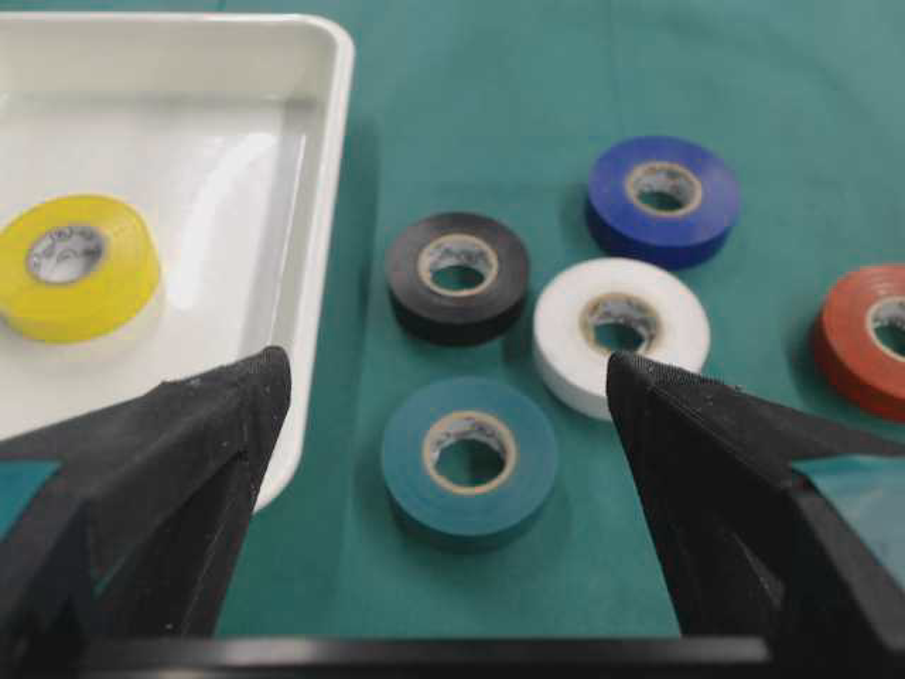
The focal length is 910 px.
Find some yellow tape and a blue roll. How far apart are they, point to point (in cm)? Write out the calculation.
Yellow tape: pixel (79, 268), depth ≈ 43.7 cm
Blue roll: pixel (680, 234), depth ≈ 43.4 cm
Gap in the image plane ≈ 29.0 cm
Depth gap = 43.7 - 43.4 = 0.3 cm
Distance = √(gap in the image plane² + depth gap²) = √(29.0² + 0.3²) = 29.0 cm
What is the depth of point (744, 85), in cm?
52.7
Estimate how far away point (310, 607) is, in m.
0.346
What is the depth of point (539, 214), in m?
0.467
